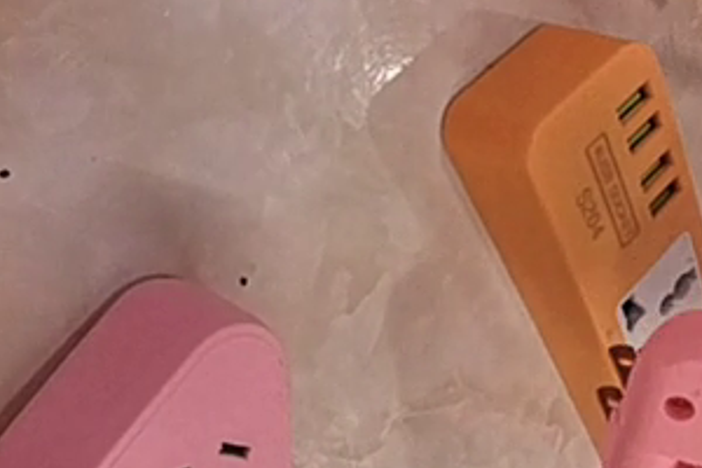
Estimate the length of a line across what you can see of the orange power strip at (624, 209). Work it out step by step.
Physical size ≈ 5.6 cm
Endpoints: (508, 267), (691, 176)
Size in the image = √((691 - 508)² + (267 - 176)²) = 204 px
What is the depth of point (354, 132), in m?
0.187
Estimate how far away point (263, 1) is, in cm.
16.3
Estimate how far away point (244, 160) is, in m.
0.173
